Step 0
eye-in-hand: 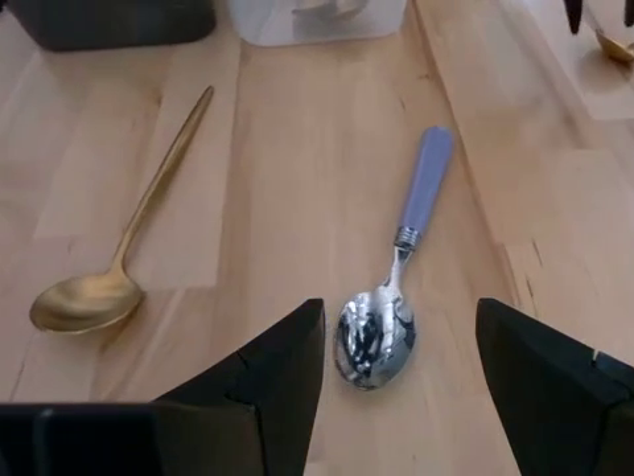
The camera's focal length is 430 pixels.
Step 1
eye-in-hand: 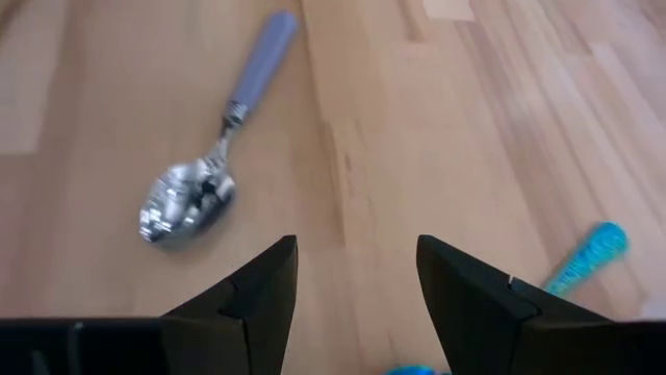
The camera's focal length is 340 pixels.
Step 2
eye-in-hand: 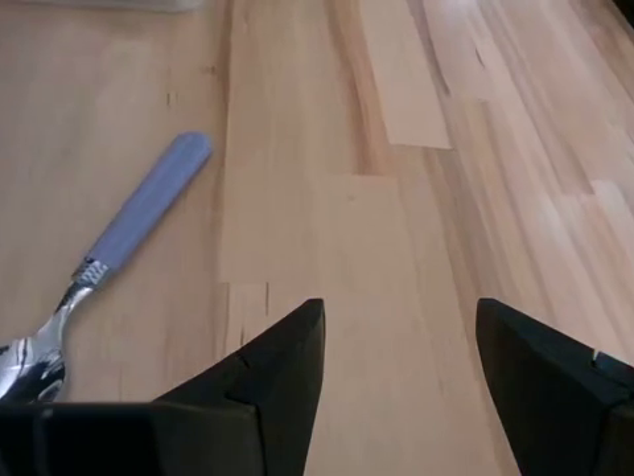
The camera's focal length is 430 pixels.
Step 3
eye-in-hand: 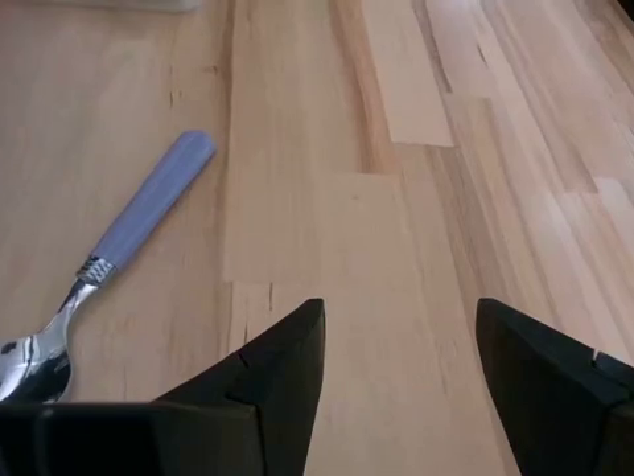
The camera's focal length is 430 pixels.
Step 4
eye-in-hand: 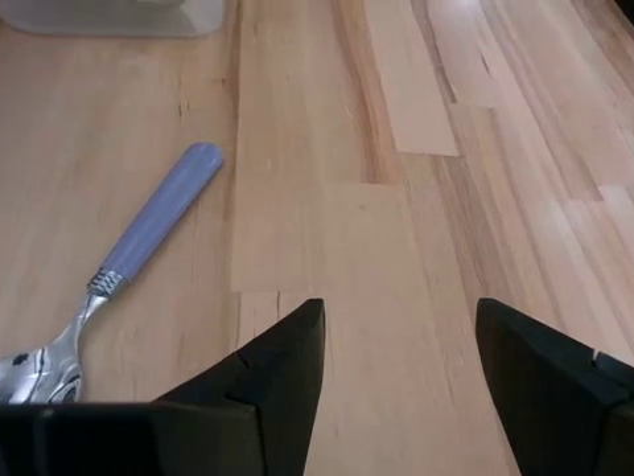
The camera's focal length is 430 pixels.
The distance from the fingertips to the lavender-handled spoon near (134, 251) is 0.133m.
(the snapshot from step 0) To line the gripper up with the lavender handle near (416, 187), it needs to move 0.016m to the right.
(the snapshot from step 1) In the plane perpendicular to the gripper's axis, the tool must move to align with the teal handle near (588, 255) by 0.131m to the right and 0.043m down.
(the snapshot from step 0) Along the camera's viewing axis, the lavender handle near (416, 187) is 0.231m out.
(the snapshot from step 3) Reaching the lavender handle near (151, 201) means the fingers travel 0.108m to the left, 0.005m up and 0.090m forward.
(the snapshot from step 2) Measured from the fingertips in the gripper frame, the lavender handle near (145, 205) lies 0.110m to the left, 0.003m up and 0.088m forward.
